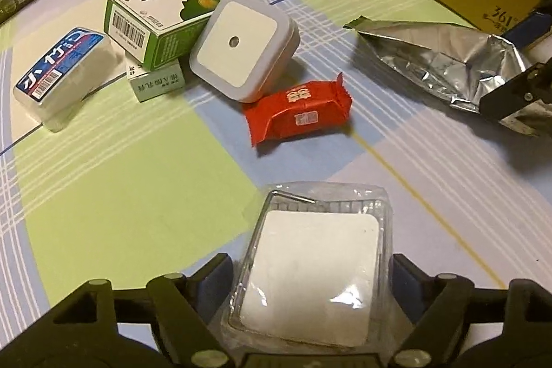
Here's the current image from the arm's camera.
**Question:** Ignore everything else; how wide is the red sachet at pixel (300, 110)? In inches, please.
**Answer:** Roughly 1.3 in

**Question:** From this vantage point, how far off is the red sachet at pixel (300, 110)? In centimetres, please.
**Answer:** Roughly 20.4 cm

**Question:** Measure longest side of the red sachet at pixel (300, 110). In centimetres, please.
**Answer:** Roughly 6.7 cm

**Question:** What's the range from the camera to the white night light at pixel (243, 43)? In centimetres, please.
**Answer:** Roughly 21.3 cm

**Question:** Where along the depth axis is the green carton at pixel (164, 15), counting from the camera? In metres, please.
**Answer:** Roughly 0.197 m

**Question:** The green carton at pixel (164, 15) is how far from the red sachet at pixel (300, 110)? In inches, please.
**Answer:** Roughly 4.4 in

